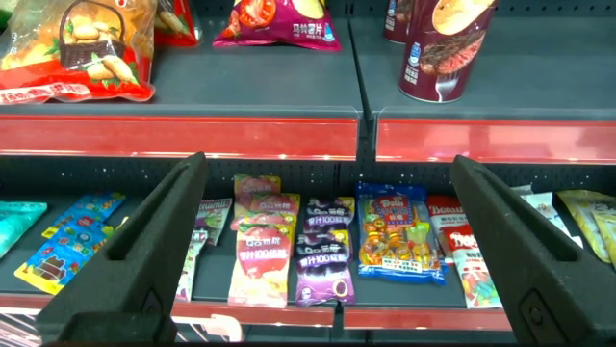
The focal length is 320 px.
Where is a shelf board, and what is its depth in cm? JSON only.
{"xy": [255, 102], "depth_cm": 31.1}
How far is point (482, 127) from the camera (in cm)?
29.5
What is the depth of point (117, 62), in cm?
31.9
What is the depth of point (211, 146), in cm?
31.2
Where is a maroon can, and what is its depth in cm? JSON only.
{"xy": [449, 22], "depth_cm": 27.0}
